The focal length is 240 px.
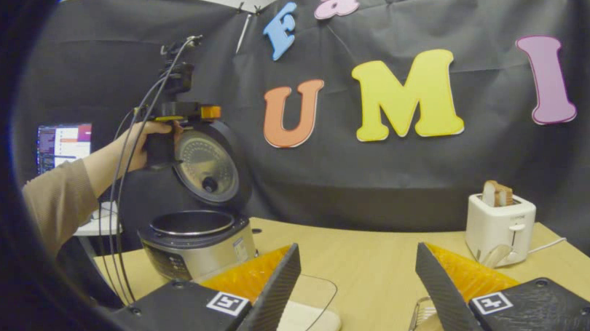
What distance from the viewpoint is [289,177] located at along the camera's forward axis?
3.251ft

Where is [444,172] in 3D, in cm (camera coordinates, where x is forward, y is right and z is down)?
(59.6, 42.8, 2.5)

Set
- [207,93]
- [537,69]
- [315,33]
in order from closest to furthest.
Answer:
[537,69] < [315,33] < [207,93]

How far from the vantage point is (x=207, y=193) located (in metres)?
0.58

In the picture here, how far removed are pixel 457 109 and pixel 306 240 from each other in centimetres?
66.2

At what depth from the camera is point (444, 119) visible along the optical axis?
0.58 metres

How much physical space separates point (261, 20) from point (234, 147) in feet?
4.14

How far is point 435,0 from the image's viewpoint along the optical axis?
55.2 cm

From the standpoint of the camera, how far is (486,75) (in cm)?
47.5

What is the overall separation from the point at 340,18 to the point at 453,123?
0.72 m

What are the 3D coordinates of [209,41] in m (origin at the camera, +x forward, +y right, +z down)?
(1.255, -0.591, -0.849)

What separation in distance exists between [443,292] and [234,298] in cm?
9.3

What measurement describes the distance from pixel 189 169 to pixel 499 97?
857mm

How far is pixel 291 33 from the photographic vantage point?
106.9 centimetres

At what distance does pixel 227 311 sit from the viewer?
0.07 metres

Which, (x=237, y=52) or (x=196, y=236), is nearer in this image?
(x=196, y=236)

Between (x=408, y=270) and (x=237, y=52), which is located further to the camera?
(x=237, y=52)

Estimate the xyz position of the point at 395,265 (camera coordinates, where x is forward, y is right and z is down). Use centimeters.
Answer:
(49.3, 22.6, 27.8)

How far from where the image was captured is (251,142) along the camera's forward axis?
115.6 centimetres

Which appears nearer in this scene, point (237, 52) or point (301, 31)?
point (301, 31)

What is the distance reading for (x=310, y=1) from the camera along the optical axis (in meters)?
1.01

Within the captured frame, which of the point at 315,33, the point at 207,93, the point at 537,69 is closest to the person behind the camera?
the point at 537,69

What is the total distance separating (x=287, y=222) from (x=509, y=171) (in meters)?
0.89
